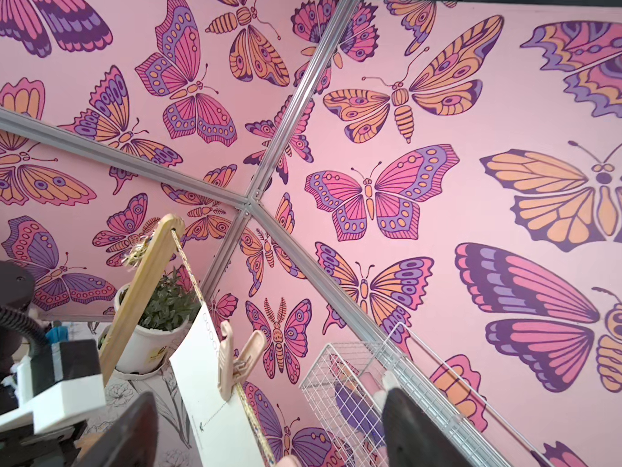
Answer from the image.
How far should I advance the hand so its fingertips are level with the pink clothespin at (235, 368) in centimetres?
9.2

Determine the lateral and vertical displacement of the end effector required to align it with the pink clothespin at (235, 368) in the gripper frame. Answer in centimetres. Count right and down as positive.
[-2.7, 8.8]

